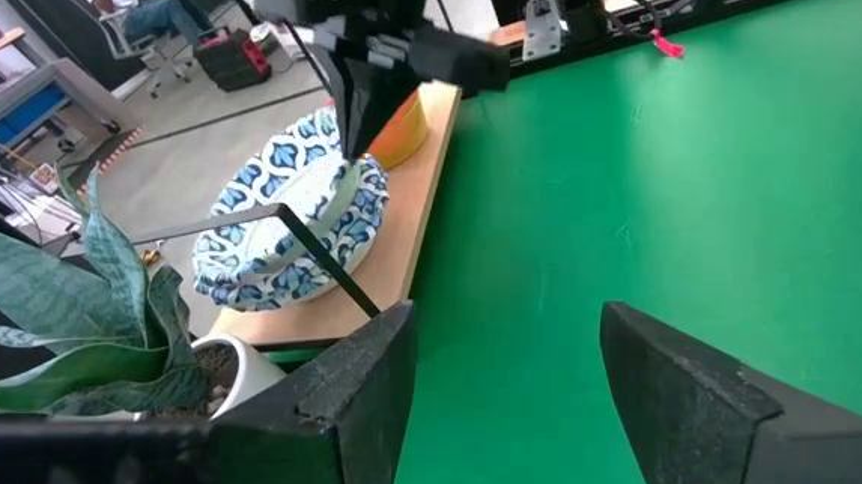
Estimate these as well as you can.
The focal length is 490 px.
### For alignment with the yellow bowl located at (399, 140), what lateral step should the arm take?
That's 80 millimetres to the left.

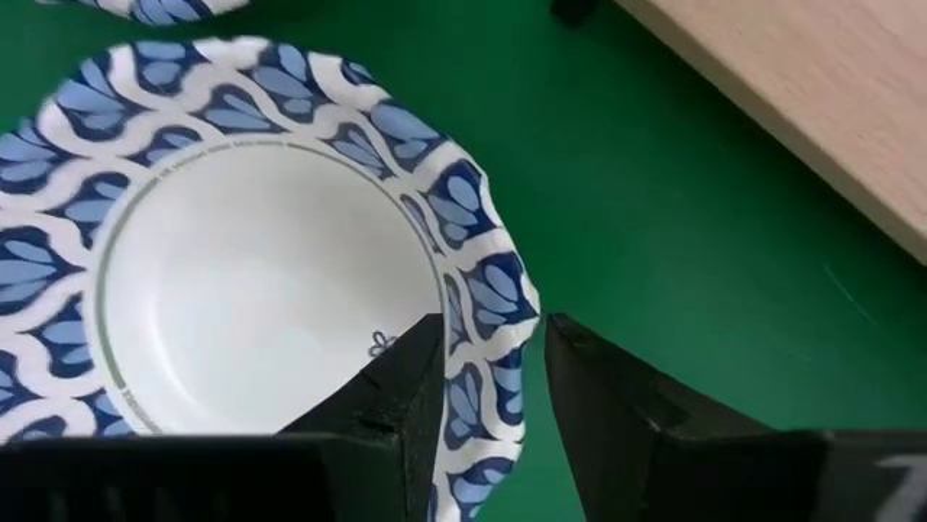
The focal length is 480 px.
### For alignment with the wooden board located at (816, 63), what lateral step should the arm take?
That's 73 millimetres to the right.

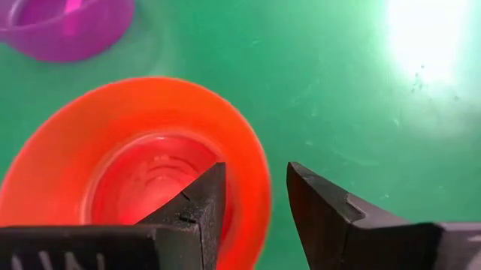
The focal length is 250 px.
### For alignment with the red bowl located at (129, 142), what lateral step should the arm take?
That's 78 millimetres to the left.

